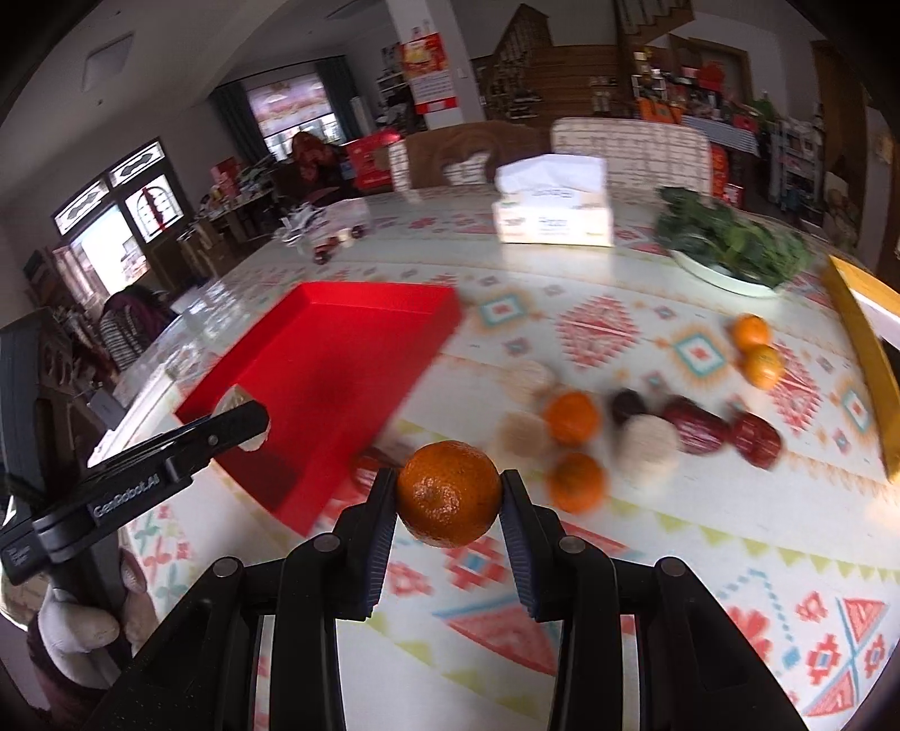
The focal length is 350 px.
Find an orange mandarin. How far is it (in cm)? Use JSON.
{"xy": [449, 492], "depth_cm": 10.0}
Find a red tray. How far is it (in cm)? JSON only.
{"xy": [332, 366], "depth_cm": 31.6}
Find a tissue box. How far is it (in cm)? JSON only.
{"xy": [553, 213], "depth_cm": 34.7}
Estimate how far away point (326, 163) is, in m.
2.90
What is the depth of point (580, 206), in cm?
33.1
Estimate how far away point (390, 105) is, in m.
2.18
